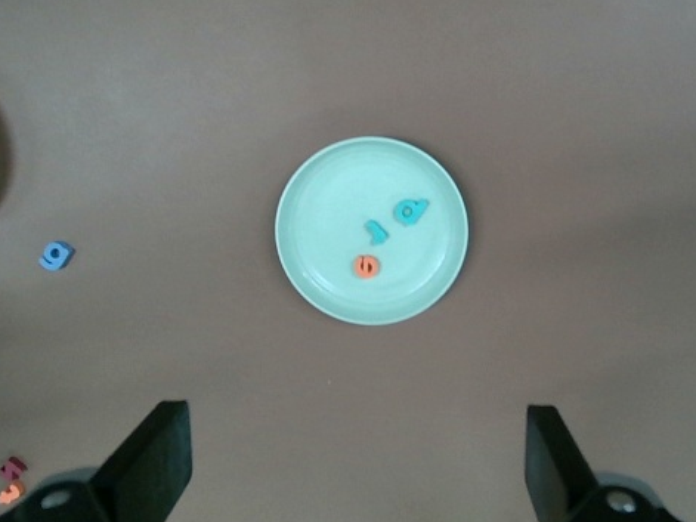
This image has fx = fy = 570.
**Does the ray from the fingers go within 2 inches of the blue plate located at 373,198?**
Yes.

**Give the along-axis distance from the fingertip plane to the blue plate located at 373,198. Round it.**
Approximately 44 centimetres.

